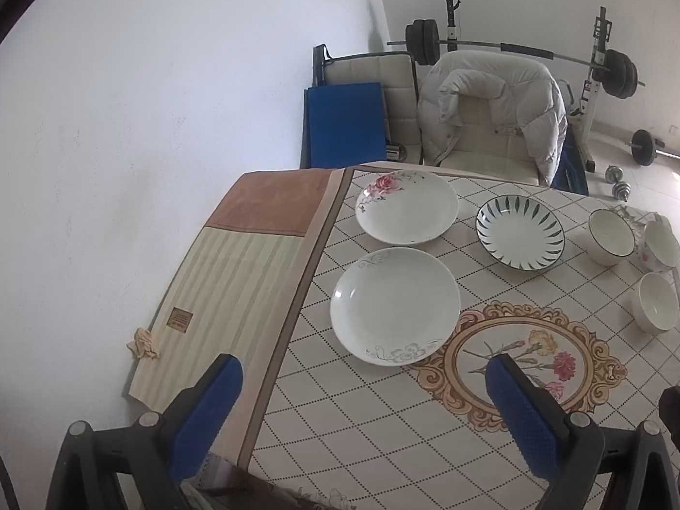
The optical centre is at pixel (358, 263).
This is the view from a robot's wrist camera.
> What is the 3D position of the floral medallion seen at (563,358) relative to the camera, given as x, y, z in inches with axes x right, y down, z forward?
12.3, 5.5, 14.5
